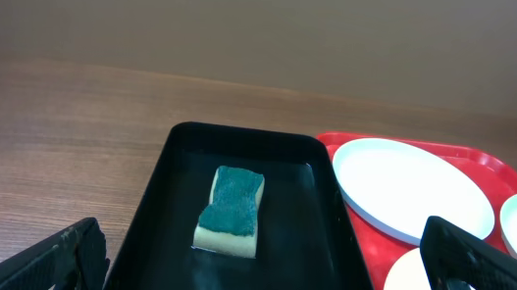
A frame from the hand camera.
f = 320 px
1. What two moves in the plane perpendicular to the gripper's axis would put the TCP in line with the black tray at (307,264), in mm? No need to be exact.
Correction is 40mm right and 168mm down.
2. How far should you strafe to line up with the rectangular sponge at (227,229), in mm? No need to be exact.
30mm left.
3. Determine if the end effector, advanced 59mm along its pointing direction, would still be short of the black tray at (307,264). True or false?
True.
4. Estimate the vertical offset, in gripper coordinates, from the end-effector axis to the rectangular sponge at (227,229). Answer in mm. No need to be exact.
Go 129mm down.
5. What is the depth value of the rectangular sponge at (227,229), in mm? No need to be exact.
That's 270mm.
